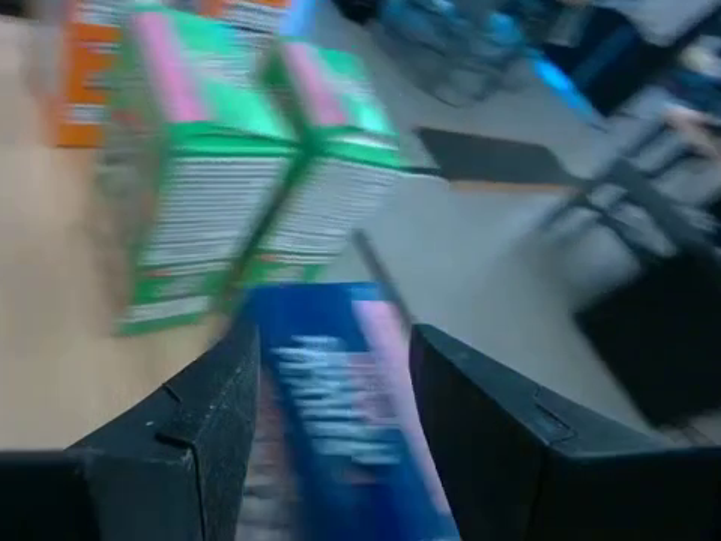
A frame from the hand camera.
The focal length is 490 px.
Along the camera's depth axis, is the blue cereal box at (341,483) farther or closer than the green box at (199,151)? closer
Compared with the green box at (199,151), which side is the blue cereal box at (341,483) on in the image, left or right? right
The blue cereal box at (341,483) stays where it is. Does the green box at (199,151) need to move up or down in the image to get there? down
